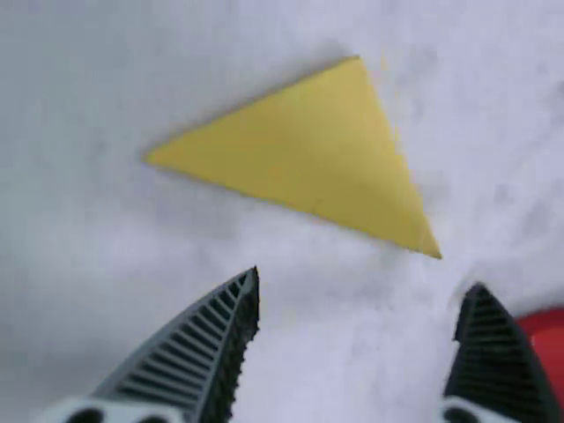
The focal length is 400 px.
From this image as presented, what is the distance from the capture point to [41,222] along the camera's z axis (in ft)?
0.409

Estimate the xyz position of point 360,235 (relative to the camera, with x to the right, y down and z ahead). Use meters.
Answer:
(0.025, 0.007, 0.128)

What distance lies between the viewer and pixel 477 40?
11.1 cm

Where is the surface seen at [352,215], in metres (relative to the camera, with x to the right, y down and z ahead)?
(0.022, 0.001, 0.124)

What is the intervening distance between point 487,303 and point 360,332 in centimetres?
5.0

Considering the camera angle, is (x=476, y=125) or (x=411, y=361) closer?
(x=476, y=125)

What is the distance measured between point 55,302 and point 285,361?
0.266ft

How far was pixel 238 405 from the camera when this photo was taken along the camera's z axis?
149 millimetres

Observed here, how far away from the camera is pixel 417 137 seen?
0.119 m

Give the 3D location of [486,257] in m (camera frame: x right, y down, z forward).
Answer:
(0.067, 0.015, 0.131)

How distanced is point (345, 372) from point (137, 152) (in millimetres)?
103

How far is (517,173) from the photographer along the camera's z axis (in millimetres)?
122

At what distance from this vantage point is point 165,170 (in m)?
0.120

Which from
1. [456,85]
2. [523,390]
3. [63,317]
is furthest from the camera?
[63,317]

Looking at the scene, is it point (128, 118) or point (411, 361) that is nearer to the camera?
point (128, 118)

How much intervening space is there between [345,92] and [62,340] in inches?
4.91

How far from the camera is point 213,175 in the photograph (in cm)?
12.1

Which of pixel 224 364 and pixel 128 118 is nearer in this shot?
pixel 224 364

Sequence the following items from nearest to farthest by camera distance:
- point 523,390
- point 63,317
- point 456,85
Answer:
point 523,390
point 456,85
point 63,317

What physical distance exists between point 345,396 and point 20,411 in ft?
0.399

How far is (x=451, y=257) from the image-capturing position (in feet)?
0.428

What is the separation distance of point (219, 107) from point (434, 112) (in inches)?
2.46

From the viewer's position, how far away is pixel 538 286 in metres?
0.134
